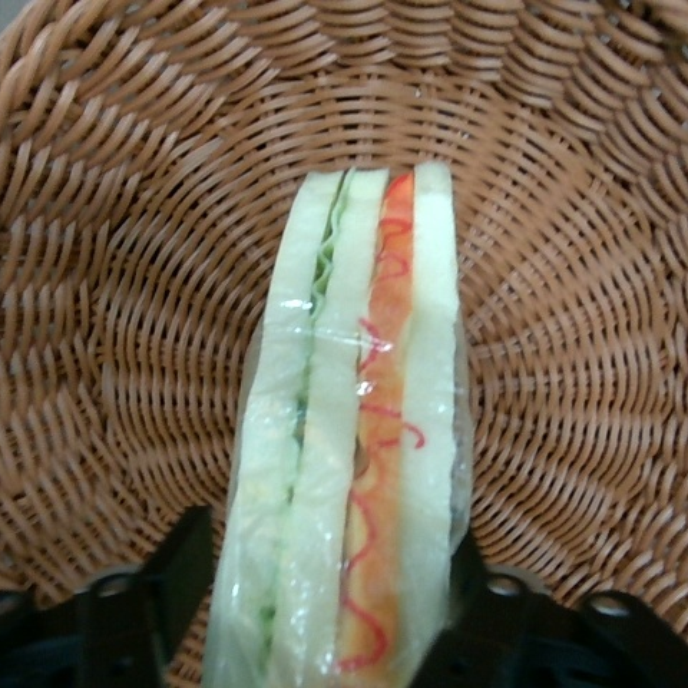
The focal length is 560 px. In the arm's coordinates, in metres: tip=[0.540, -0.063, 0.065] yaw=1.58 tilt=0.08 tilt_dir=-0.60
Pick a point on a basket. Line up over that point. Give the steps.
Basket: at (625, 359)
Going straight down, the gripper lands at: (344, 456)
Error right in the image ≈ 0.101 m
Error up in the image ≈ 0.040 m
Image right, in the arm's axes = (cos(yaw), sin(yaw)) = (cos(1.58), sin(1.58)) = (-0.009, 1.000)
Image up, in the arm's axes = (-sin(yaw), cos(yaw)) = (-1.000, -0.009)
Move = error right * image right + error up * image up = 0.101 * (-0.009, 1.000) + 0.040 * (-1.000, -0.009) = (-0.041, 0.101) m
Goal = tip + move = (0.540, -0.063) + (-0.041, 0.101) = (0.499, 0.038) m
Distance to move = sqrt((-0.041)^2 + 0.101^2) = 0.109 m
Already lined up (within 0.02 m)? 0.109 >= 0.02, so no
